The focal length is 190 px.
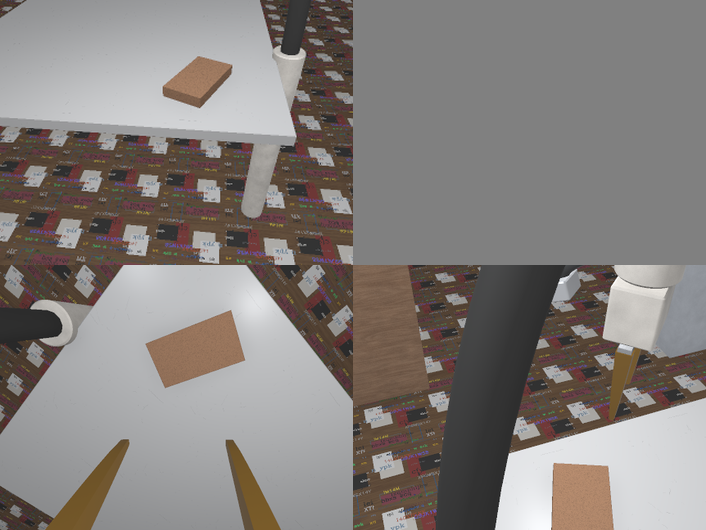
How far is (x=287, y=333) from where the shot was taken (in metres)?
0.357

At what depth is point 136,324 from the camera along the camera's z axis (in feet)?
1.286

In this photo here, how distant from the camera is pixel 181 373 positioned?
0.390m

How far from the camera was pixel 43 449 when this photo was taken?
55.4 cm

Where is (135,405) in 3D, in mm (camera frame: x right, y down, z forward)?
(-94, 18, 466)

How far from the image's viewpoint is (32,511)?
72.60 inches

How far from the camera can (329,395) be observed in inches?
15.47

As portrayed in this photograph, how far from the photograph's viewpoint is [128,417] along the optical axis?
482mm

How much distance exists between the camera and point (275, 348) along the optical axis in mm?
371

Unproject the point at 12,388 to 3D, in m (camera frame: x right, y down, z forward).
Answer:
(-1.089, -0.070, 1.365)

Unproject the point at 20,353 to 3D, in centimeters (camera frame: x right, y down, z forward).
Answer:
(-96.3, -28.2, 125.7)

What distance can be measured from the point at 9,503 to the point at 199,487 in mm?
2102

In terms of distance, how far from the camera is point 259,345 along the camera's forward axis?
1.226 ft
